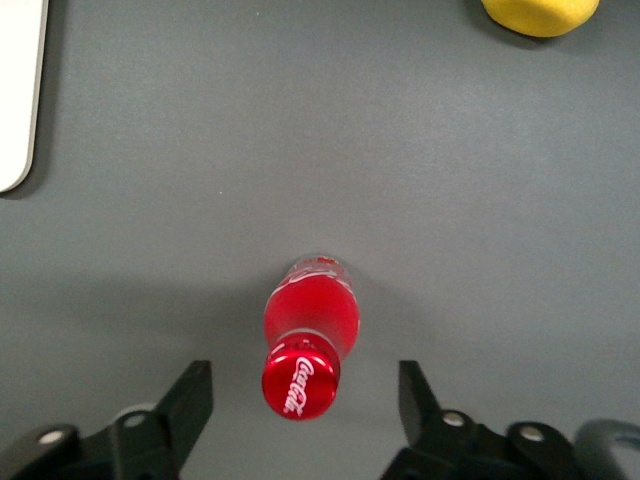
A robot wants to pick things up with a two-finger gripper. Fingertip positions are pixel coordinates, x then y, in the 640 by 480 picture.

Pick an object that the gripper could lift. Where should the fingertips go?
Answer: [[248, 330], [364, 341]]

